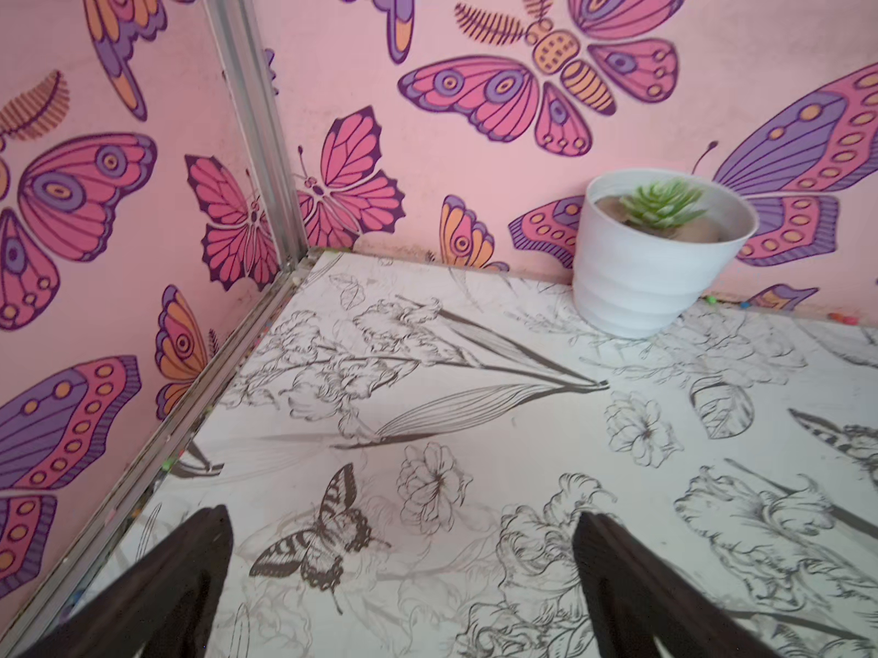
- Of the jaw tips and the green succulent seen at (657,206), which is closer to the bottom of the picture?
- the jaw tips
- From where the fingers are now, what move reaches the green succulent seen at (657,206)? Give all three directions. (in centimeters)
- right: 21.6 cm, up: 2.8 cm, forward: 25.9 cm
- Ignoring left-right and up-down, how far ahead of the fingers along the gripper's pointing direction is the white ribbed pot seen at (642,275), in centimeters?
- about 22.9 cm
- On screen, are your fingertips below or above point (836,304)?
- below
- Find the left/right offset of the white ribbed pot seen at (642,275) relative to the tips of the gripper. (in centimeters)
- right: 19.9 cm
